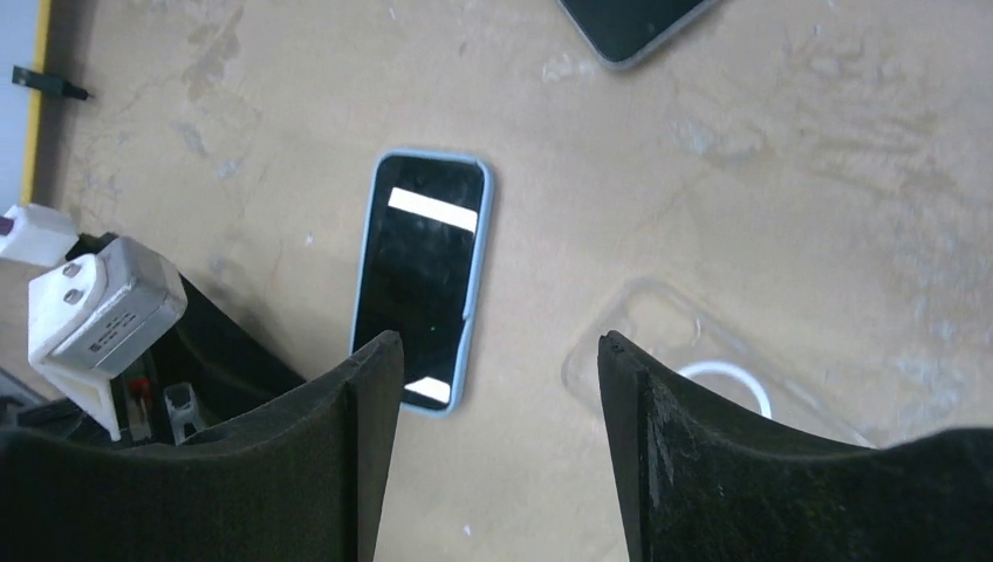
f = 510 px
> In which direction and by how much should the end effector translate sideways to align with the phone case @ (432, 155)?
4.0 cm to the left
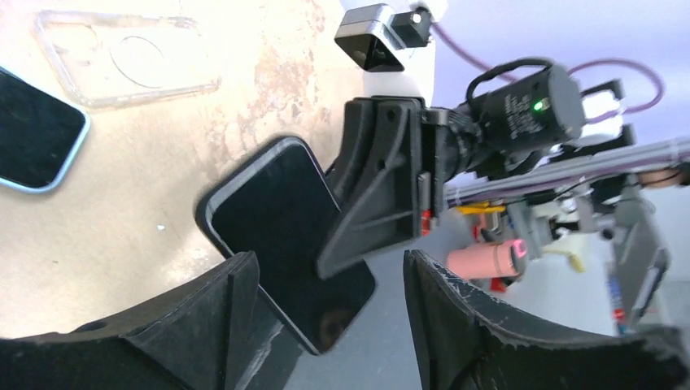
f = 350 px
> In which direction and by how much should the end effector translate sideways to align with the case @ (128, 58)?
19.8 cm to the left
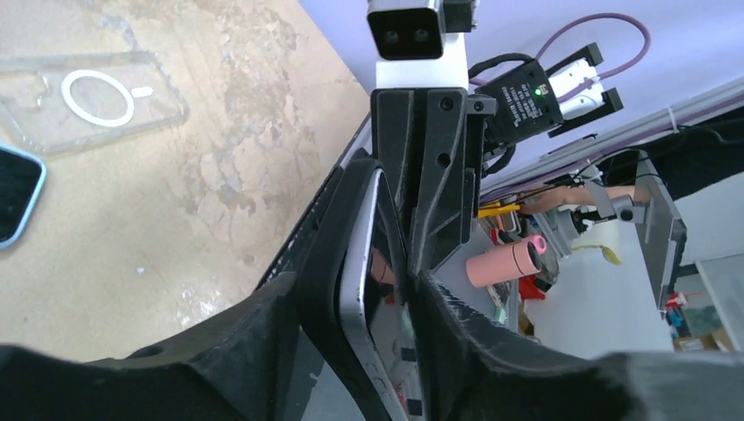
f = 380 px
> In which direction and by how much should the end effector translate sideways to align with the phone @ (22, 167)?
25.2 cm to the left
